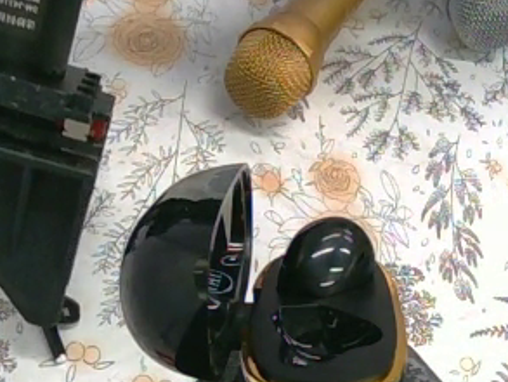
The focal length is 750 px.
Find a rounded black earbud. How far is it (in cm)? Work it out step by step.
Pixel: (326, 271)
Endpoints: (283, 257), (373, 257)
Size in pixels = 373 - 283 = 90 px
Physical size ≈ 1.4 cm
Depth = focal length · physical size / size in pixels = 750 · 1.4 / 90 = 11.7 cm
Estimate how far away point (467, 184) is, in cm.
43.6
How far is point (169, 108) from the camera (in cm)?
42.2
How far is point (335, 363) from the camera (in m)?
0.098
